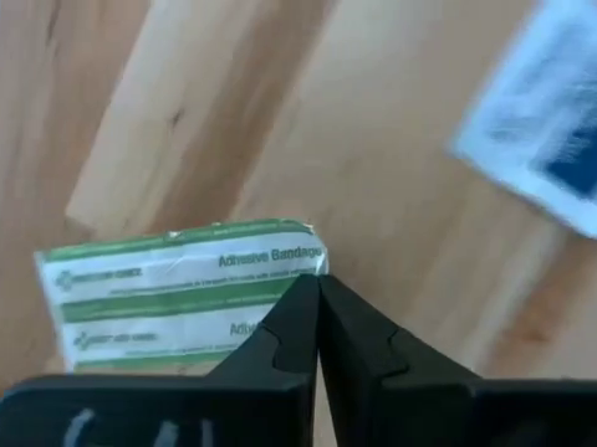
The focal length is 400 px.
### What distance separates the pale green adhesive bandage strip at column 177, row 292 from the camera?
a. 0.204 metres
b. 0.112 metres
b

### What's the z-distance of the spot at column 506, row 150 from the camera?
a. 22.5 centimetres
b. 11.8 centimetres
b

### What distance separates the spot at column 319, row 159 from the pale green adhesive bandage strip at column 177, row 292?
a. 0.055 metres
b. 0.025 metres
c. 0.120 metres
a

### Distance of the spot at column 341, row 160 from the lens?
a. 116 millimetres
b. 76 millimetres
a

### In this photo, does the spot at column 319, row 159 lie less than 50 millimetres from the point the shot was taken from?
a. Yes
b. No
b

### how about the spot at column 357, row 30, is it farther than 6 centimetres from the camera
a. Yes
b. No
a

